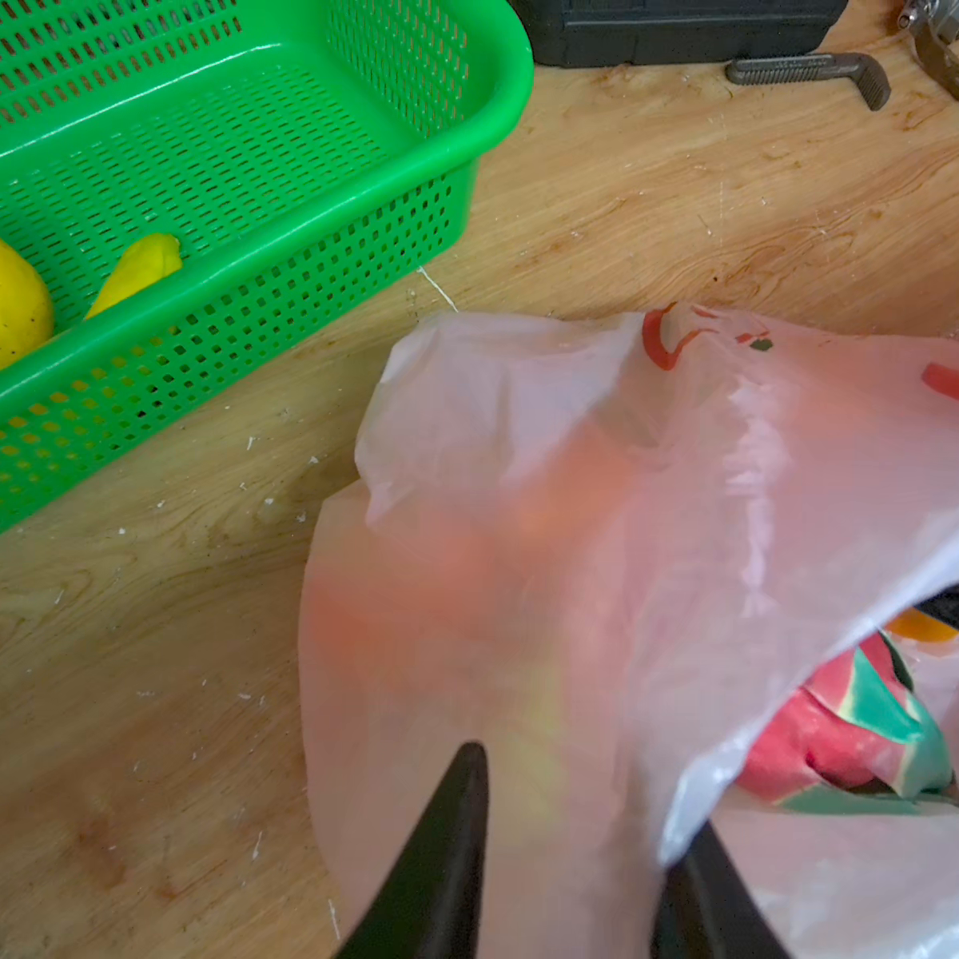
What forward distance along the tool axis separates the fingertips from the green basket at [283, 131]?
That'd be 12.8 in.

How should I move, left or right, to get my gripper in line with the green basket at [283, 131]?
I'm going with left.

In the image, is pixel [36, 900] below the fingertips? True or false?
True.

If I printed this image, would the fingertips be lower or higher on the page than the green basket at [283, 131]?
The fingertips are lower in the image.

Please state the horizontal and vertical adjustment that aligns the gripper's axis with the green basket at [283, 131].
Move 6.6 in to the left and 4.3 in up.

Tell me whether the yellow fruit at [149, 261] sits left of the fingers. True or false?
True

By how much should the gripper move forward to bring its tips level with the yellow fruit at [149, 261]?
I'd say 8.5 in.

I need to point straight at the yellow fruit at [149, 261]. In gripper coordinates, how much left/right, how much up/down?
The sideways and vertical offset from the gripper's axis to the yellow fruit at [149, 261] is 7.7 in to the left and 2.0 in up.

